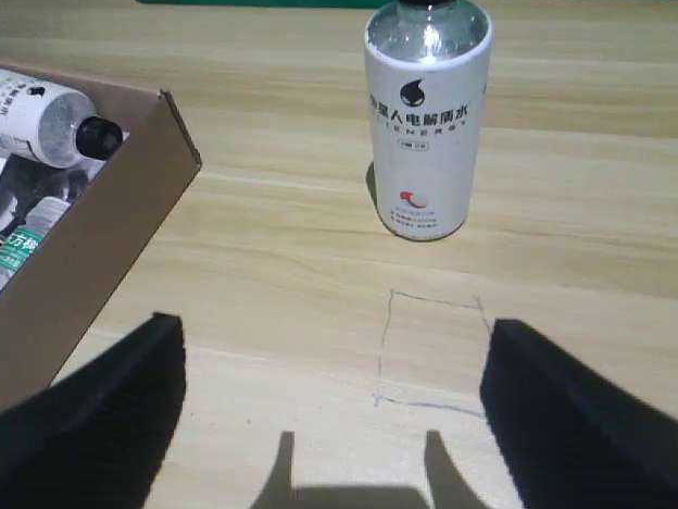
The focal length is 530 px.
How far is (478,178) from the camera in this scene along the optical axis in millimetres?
403

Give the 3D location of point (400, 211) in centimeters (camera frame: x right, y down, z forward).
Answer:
(4.1, -2.9, 35.3)

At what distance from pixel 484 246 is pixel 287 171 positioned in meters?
0.167

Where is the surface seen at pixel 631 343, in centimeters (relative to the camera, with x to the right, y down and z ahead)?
(17.2, 5.2, 32.0)

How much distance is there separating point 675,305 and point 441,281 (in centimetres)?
13.9

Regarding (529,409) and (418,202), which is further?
(418,202)

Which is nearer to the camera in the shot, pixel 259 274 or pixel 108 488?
pixel 108 488

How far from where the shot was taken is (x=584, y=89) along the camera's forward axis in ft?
1.455

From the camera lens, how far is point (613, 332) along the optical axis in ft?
1.065

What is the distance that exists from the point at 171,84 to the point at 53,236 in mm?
253

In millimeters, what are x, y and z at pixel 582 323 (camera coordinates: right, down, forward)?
(148, 42, 330)

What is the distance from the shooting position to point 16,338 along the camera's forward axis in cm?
30.8

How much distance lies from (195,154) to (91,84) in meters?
0.089

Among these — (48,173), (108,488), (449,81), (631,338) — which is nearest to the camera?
(108,488)

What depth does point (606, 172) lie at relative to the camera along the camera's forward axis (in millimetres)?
392

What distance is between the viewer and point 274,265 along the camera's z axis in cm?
38.0

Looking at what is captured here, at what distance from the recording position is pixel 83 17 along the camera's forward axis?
604 mm

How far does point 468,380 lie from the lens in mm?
319

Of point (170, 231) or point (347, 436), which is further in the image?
point (170, 231)

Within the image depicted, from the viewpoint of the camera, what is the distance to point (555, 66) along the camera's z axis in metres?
0.463

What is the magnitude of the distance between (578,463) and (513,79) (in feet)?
1.424

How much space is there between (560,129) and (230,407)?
1.048 ft

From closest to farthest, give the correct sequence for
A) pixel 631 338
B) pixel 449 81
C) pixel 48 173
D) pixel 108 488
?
pixel 108 488, pixel 449 81, pixel 631 338, pixel 48 173
